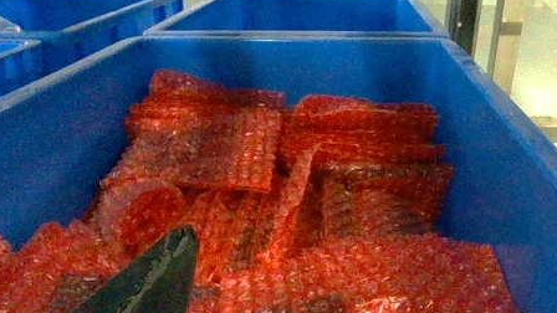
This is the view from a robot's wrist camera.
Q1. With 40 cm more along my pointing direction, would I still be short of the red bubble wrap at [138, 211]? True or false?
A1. False.

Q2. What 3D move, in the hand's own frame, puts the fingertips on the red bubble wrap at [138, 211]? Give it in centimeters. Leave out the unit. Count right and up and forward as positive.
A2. -15.5, -14.4, 18.7

